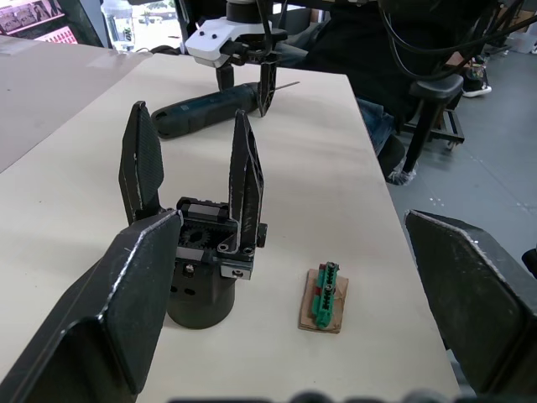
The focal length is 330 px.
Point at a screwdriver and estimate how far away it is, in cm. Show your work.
Pixel: (187, 117)
Edge pixels: (203, 95), (211, 124)
Size in the image = sqrt((211 - 203)^2 + (124 - 95)^2) = 30 px
Real size: about 3.7 cm
Depth = focal length * real size / size in the image = 330 * 3.7 / 30 = 40.7 cm
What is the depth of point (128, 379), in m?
0.066
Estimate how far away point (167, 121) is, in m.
0.379
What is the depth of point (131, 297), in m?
0.066
